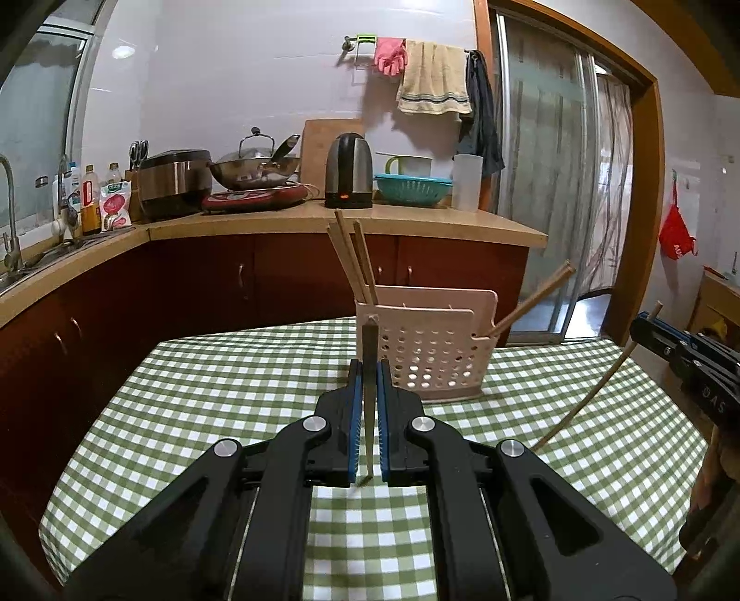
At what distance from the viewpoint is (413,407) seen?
8.9 centimetres

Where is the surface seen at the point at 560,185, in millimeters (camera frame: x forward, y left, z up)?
(1352, -1163, 688)

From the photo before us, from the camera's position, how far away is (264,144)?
0.73 meters

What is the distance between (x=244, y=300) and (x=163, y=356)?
13.34 inches

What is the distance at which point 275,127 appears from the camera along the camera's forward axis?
1.03 meters

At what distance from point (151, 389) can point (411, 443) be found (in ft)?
1.49

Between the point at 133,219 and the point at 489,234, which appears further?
the point at 133,219

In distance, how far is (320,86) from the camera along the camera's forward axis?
3.176ft

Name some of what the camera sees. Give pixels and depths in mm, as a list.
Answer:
- pale perforated utensil basket (430, 356): 340 mm
- tabletop (222, 398): 352 mm

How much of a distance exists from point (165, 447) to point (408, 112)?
1.25 metres

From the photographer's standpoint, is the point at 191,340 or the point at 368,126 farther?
the point at 368,126

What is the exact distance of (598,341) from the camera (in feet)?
1.68

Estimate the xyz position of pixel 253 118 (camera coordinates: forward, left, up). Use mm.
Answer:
(1010, 518, 802)

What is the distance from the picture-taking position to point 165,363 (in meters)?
0.40

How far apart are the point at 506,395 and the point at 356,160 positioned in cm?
70.2

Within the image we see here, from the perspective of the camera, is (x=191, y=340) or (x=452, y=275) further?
(x=452, y=275)

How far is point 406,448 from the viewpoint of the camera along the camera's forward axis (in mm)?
70

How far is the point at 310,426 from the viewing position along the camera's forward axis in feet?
0.24
